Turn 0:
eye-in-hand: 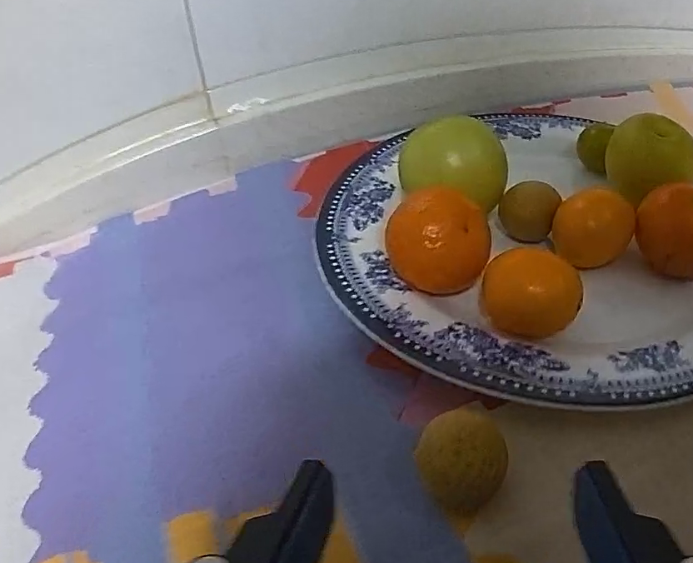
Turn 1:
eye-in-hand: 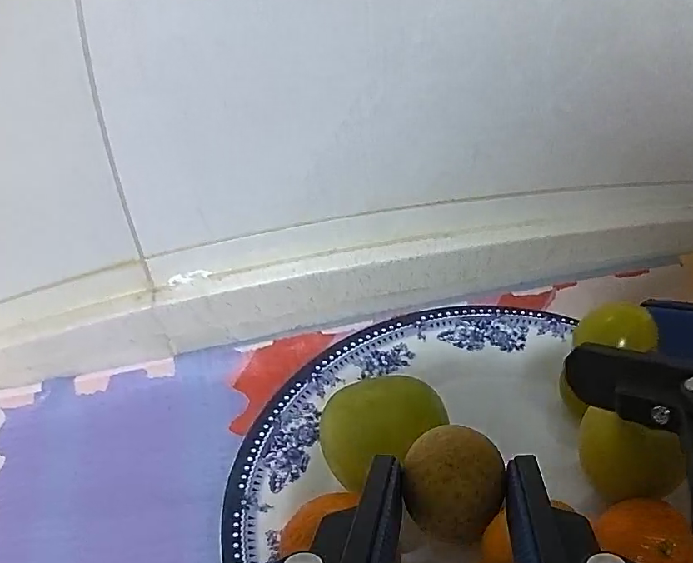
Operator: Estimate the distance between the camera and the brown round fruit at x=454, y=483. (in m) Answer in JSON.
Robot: {"result_m": 0.104}
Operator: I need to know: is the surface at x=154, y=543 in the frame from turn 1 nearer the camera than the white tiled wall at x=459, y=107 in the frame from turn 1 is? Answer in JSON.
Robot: {"result": true}
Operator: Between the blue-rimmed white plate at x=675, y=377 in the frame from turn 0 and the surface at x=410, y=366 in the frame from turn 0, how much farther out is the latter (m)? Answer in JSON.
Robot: {"result_m": 0.040}
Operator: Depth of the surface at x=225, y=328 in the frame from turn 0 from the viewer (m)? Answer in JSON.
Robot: {"result_m": 0.208}
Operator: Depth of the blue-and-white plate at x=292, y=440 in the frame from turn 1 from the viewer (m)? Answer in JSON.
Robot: {"result_m": 0.208}
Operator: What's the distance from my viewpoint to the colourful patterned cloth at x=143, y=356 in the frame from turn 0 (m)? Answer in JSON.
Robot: {"result_m": 0.205}
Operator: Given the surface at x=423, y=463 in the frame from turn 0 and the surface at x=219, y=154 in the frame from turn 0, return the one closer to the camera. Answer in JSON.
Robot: {"result": "surface at x=423, y=463 in the frame from turn 0"}
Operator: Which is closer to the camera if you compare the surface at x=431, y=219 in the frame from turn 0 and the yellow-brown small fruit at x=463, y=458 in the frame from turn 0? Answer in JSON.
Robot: {"result": "yellow-brown small fruit at x=463, y=458 in the frame from turn 0"}
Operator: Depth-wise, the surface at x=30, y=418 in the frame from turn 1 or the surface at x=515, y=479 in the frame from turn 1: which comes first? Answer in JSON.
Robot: {"result": "surface at x=515, y=479 in the frame from turn 1"}
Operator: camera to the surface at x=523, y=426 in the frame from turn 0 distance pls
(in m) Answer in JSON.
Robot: {"result_m": 0.149}
